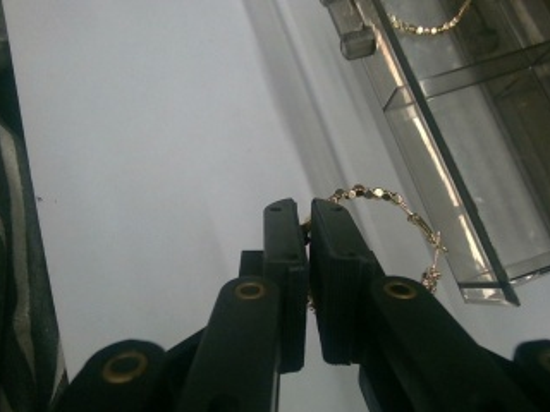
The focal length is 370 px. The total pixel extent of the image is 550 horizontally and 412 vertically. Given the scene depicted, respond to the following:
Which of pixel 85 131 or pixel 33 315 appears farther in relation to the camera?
pixel 33 315

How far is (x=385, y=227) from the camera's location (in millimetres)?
175

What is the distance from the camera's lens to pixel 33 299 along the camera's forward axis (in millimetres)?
200

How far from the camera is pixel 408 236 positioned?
0.175 metres

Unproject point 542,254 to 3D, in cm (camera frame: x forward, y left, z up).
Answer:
(17.8, -12.5, -2.3)

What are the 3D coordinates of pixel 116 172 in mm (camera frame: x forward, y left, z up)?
(169, 73, 15)

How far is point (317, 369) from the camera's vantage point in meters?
0.157

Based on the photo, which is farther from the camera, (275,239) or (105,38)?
(105,38)

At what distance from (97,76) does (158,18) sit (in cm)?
4.5

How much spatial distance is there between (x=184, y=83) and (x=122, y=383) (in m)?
0.159

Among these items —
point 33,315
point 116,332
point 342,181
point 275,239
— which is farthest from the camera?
point 33,315

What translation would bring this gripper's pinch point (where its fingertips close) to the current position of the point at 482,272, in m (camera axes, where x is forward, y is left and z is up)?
(0.007, -0.061, -0.015)

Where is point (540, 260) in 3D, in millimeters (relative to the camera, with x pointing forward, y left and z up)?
(177, -124, -25)

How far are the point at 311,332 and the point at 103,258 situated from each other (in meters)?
0.095

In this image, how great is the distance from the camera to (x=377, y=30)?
135 millimetres

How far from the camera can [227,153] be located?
0.578 feet

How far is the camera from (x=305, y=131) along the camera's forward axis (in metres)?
0.183

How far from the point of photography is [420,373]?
51mm

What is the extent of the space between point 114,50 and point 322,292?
6.67 inches

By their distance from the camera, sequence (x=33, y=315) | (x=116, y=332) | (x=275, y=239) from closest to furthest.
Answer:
(x=275, y=239) → (x=116, y=332) → (x=33, y=315)

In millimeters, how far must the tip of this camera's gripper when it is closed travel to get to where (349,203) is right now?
70

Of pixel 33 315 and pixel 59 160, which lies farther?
pixel 33 315

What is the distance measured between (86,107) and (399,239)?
16.0 centimetres

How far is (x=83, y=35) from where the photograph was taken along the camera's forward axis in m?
0.184

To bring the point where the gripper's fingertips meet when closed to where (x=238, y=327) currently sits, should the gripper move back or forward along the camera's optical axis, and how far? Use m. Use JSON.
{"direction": "back", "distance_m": 0.054}

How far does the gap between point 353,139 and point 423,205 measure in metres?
0.045

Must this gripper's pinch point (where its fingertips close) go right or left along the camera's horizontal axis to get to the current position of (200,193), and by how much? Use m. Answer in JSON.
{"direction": "left", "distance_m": 0.039}
